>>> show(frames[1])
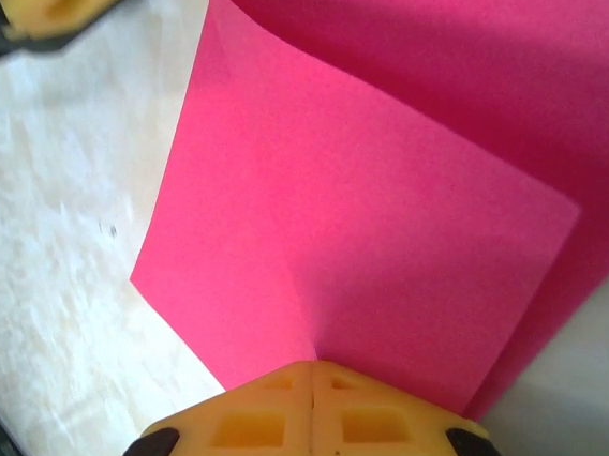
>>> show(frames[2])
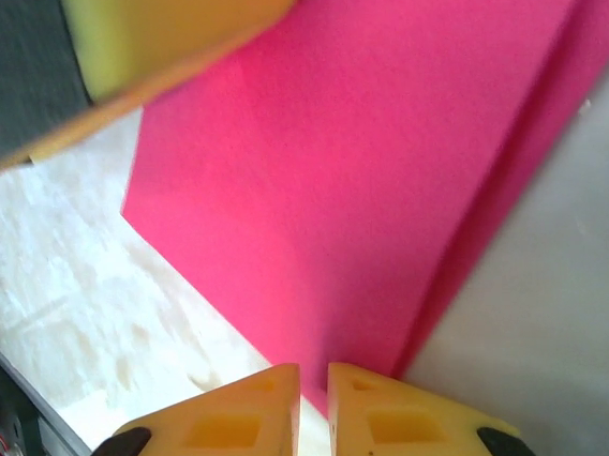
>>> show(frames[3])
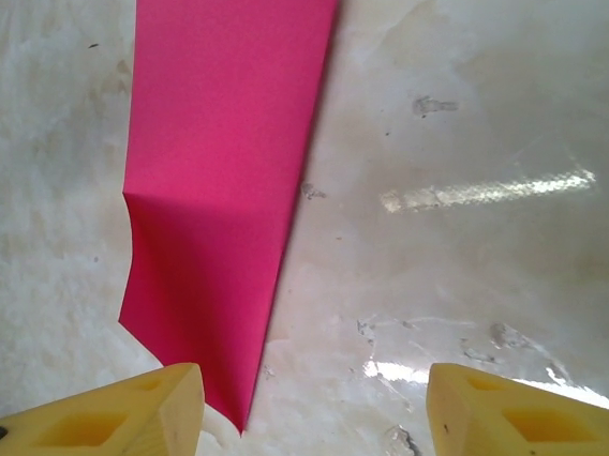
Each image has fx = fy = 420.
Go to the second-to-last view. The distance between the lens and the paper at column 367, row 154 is eight centimetres.
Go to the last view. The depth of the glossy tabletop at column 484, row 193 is twelve centimetres.
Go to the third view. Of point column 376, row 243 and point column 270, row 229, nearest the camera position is point column 376, row 243.
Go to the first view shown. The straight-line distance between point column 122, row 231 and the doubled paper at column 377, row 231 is ten centimetres.
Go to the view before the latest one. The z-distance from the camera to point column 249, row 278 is ten centimetres.
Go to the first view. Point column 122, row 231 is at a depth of fourteen centimetres.
